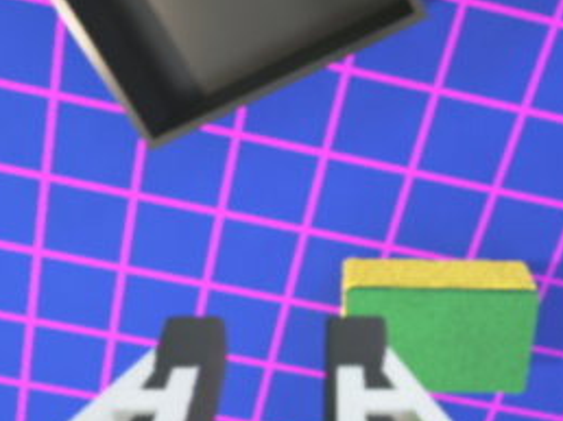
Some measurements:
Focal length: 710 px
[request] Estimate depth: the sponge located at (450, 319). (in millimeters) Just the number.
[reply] 411
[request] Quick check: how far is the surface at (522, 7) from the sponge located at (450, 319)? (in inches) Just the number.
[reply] 7.1
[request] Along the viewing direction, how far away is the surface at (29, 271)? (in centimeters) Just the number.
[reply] 45.3
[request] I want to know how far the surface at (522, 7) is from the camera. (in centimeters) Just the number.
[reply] 36.0
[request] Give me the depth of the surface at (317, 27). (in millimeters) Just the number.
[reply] 368
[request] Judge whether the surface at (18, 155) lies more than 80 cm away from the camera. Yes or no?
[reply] no
